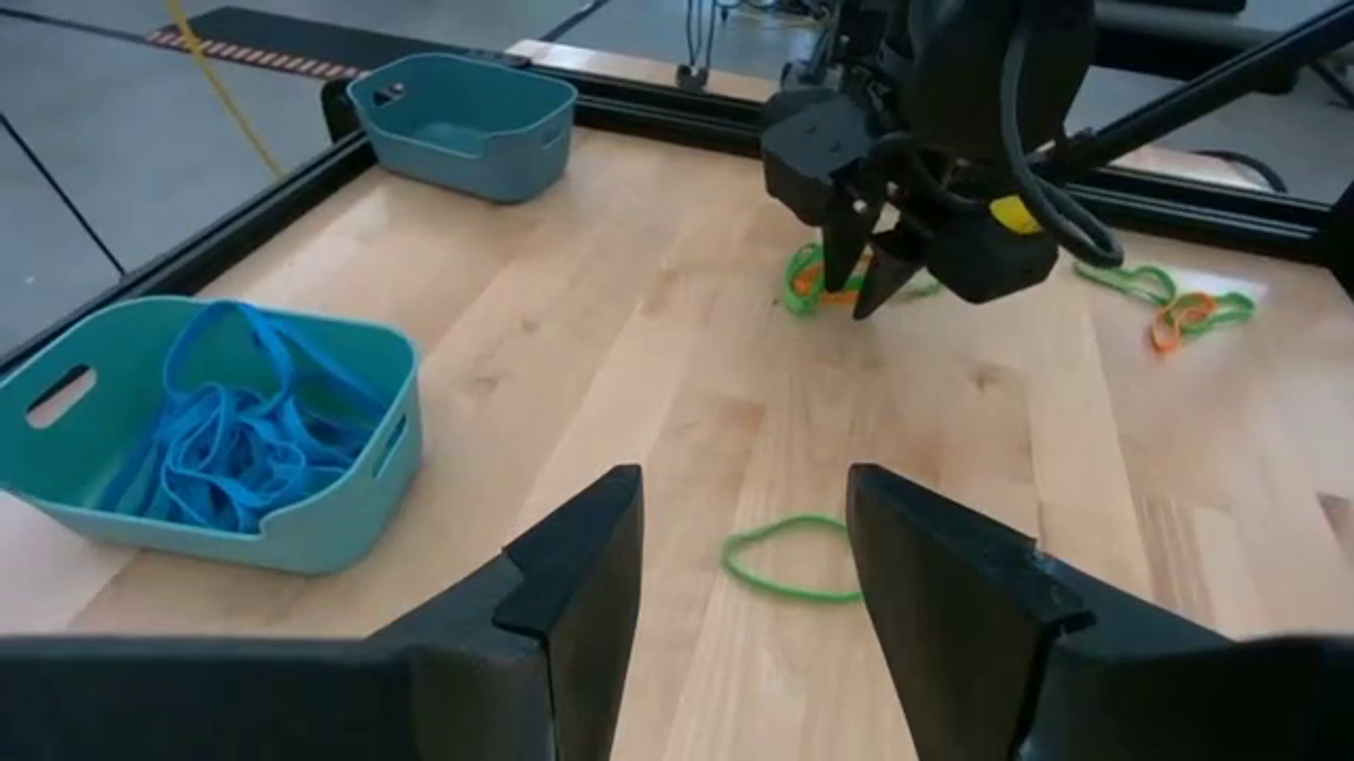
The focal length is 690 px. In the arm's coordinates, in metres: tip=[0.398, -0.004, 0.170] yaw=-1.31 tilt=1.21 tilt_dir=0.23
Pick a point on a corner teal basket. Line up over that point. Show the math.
Corner teal basket: at (64, 457)
Where the gripper would land: below the picture
Offset right in the picture ≈ -0.263 m
Offset up in the picture ≈ 0.128 m
Picture right, in the arm's axes = (cos(yaw), sin(yaw)) = (cos(-1.31), sin(-1.31)) = (0.258, -0.966)
Picture up, in the arm's axes = (-sin(yaw), cos(yaw)) = (0.966, 0.258)
Move = offset right × picture right + offset up × picture up = -0.263 × (0.258, -0.966) + 0.128 × (0.966, 0.258) = (0.056, 0.287) m
Target = tip + move = (0.398, -0.004) + (0.056, 0.287) = (0.454, 0.283) m
Length of the move = √(0.056² + 0.287²) = 0.292 m
Lined up to begin with (within 0.02 m)? 0.292 ≥ 0.02, so no
